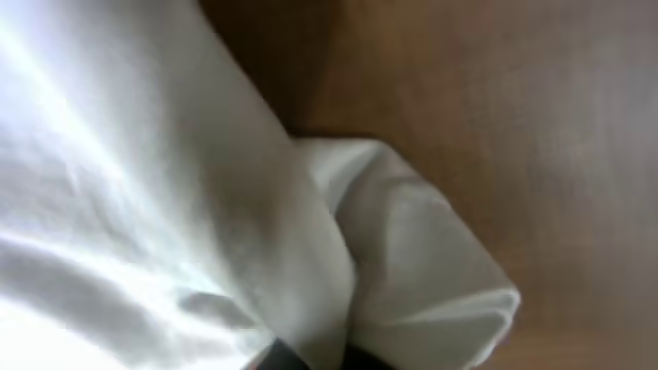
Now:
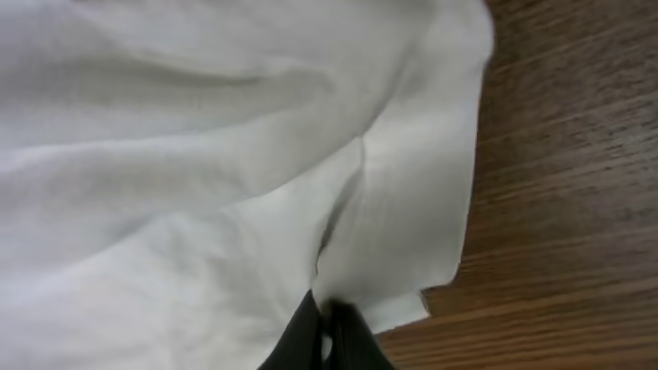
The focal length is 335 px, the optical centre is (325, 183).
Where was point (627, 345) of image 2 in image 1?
out of view
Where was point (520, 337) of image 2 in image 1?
out of view
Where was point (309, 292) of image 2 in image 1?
moved
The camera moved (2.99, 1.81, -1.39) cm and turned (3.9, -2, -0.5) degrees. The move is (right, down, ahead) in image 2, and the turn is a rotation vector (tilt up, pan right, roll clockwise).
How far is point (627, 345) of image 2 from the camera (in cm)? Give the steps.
Same point in image 1: out of view, so can't triangulate
Depth by eye ≈ 10.7 cm
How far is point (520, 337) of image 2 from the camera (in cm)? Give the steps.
Same point in image 1: out of view, so can't triangulate
Depth by eye ≈ 11.2 cm
